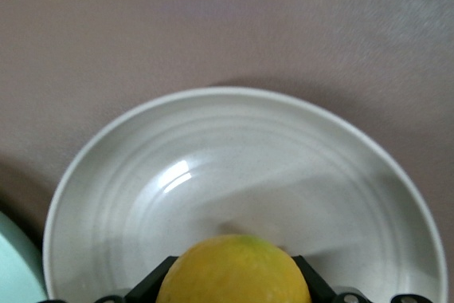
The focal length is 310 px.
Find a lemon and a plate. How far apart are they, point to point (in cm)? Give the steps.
Lemon: at (232, 289), depth ≈ 10.3 cm
Plate: at (238, 157), depth ≈ 15.4 cm
Gap across the image ≈ 4.3 cm
Depth gap = 15.4 - 10.3 = 5.1 cm
Total distance = √(gap across the image² + depth gap²) = √(4.3² + 5.1²) = 6.7 cm
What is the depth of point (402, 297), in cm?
10.5
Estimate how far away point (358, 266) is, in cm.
15.6
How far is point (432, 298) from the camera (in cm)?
14.1
